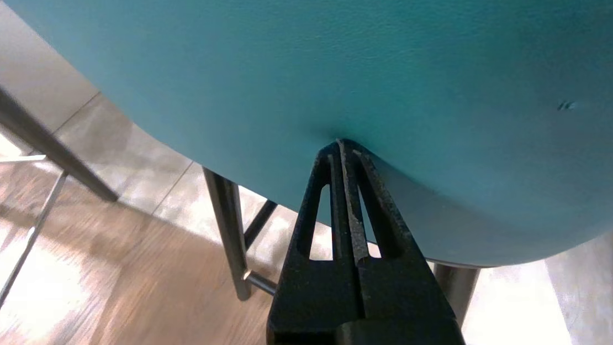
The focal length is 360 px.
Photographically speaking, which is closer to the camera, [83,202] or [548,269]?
[548,269]

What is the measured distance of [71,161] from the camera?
2.611ft

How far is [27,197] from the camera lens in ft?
3.213

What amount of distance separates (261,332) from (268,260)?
0.484 feet

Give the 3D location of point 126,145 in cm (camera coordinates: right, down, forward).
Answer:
(-53.1, -8.0, 105.8)

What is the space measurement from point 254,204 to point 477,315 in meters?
0.534

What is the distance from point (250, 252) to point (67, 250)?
17.81 inches

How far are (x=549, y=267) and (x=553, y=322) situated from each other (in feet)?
0.360

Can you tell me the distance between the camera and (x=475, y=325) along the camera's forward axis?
0.666 m

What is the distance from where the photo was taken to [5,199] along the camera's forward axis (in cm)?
98.3

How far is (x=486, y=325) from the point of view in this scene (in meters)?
0.663

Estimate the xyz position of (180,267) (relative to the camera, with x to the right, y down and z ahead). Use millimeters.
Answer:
(-281, 212, 808)

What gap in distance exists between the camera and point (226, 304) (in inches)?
29.37

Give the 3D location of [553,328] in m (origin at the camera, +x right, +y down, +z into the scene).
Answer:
(0.451, 0.284, 0.648)

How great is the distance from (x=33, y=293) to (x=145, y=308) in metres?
0.277

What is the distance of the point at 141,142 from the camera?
1056 mm

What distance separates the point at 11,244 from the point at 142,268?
373 millimetres

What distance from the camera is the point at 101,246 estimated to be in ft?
2.828

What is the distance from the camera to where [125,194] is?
3.114 feet

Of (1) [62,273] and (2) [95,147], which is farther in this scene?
(2) [95,147]
